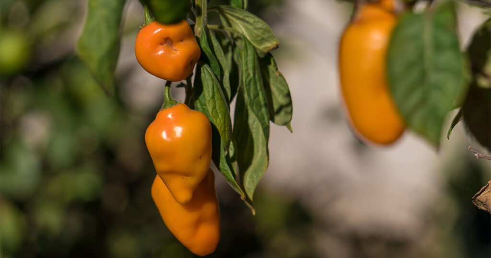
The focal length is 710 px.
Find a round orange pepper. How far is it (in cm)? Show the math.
Location: (180, 149)
Endpoints: (176, 104), (184, 203)
Size in the image = √((184 - 176)² + (203 - 104)²) = 99 px
Actual size ≈ 5.0 cm
Distance from the camera = focal length × actual size / size in the image = 710 × 5.0 / 99 = 35.9 cm
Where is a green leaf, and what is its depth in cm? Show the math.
Location: (251, 122)
Endpoints: (247, 40), (251, 199)
Size in the image = √((251 - 247)² + (199 - 40)²) = 159 px
Actual size ≈ 8.5 cm
Distance from the camera = focal length × actual size / size in the image = 710 × 8.5 / 159 = 38.0 cm
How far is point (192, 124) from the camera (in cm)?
35.5
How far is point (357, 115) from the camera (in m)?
0.309
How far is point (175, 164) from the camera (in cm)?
35.8
